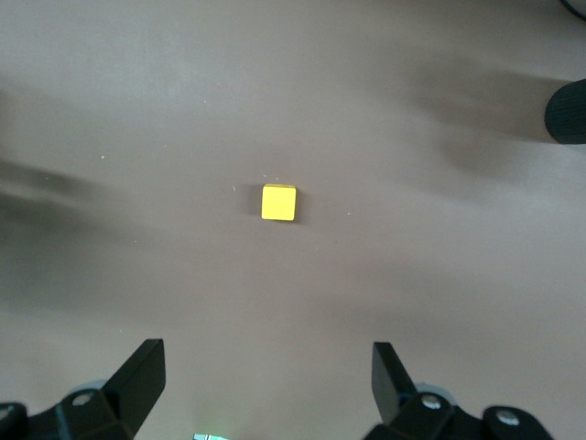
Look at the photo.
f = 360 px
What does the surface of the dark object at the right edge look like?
Finely textured, with a ridged or mesh-like look.

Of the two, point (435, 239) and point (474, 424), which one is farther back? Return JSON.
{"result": "point (435, 239)"}

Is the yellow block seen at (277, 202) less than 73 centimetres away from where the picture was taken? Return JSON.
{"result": true}

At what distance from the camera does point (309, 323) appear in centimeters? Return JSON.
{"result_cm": 62.9}

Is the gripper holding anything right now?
No, it's holding nothing.

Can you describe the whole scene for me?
A small yellow block sits on a plain greyish surface, with soft shadows around it. Two black gripper fingers reach in from the bottom corners, and a dark, rounded object is partly visible at the right edge. A sliver of something light and bluish also shows at the bottom edge.

